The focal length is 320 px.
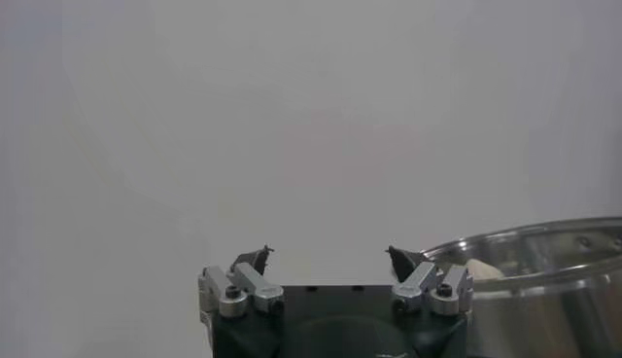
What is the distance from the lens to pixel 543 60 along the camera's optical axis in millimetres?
693

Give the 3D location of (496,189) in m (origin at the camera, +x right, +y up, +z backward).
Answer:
(0.398, -0.019, -0.688)

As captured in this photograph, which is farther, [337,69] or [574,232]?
[337,69]

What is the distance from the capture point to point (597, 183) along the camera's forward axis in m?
0.726

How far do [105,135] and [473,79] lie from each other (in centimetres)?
73.8

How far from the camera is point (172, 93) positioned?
59.1 centimetres

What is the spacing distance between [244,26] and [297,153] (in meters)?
0.258

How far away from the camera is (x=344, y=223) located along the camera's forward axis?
2.106 feet

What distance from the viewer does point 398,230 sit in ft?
2.150

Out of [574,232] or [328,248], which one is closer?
[574,232]

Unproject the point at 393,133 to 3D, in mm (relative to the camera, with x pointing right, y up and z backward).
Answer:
(163, 94, -650)

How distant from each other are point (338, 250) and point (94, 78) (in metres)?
0.554

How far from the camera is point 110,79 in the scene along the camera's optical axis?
574mm

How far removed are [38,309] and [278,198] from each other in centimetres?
47.2

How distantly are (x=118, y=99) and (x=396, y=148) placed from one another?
535 millimetres

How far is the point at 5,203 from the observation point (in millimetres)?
554

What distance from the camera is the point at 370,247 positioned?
650mm

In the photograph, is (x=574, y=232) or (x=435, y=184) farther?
(x=435, y=184)

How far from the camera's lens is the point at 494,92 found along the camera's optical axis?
2.220 ft

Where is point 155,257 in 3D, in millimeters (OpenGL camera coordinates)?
(-295, -144, -595)

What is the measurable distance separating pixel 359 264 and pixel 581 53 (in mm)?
683
